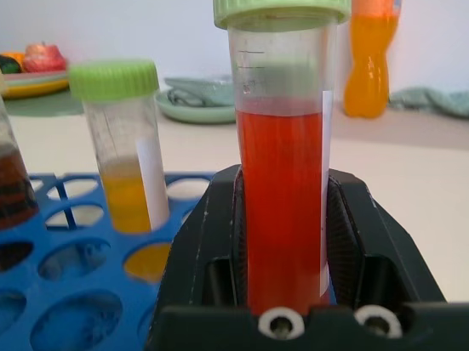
Query: Need to know how long the green cap near column 98, row 82 is before moving on. I need it in centimetres.
Result: 3.2 cm
